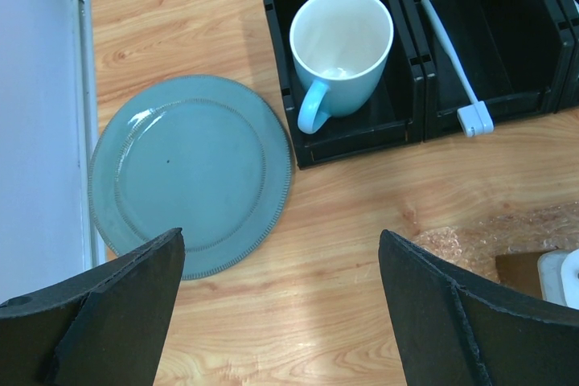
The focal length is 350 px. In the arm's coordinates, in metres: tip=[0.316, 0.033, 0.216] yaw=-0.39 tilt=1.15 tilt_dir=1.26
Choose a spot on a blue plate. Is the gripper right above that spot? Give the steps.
Blue plate: at (190, 172)
Going straight down, the gripper lands at: (315, 264)
Offset right in the picture ≈ -0.132 m
Offset up in the picture ≈ 0.097 m
Picture right, in the arm's axes = (cos(yaw), sin(yaw)) = (cos(-0.39), sin(-0.39)) = (0.925, -0.380)
Picture up, in the arm's axes = (-sin(yaw), cos(yaw)) = (0.380, 0.925)
Move = offset right * picture right + offset up * picture up = -0.132 * (0.925, -0.380) + 0.097 * (0.380, 0.925) = (-0.085, 0.140) m
New position = tip + move = (0.316, 0.033) + (-0.085, 0.140) = (0.231, 0.173) m
Length of the move = sqrt((-0.085)^2 + 0.140^2) = 0.164 m
Lined up (within 0.02 m)? 0.164 >= 0.02, so no
